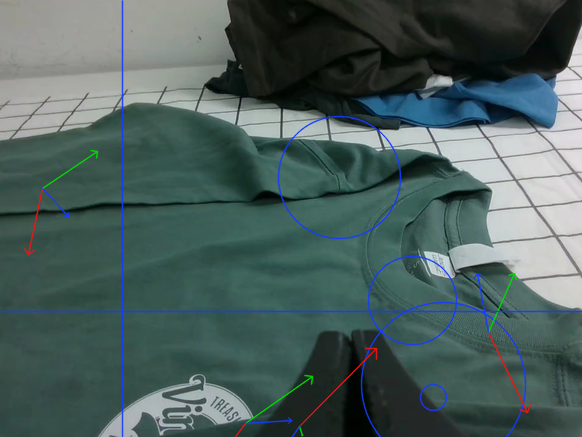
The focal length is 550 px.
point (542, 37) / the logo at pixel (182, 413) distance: 48.3 centimetres.
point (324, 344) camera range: 10.6 centimetres.
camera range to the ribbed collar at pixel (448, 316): 31.8 centimetres.
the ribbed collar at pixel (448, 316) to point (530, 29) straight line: 33.0 centimetres.
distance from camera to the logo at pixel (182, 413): 28.9 centimetres.
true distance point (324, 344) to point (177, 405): 21.1 centimetres.
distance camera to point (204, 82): 68.4 centimetres.
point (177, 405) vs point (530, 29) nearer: Point (177, 405).
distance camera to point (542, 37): 53.6 centimetres.
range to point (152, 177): 48.4 centimetres.
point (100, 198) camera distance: 46.6 centimetres.
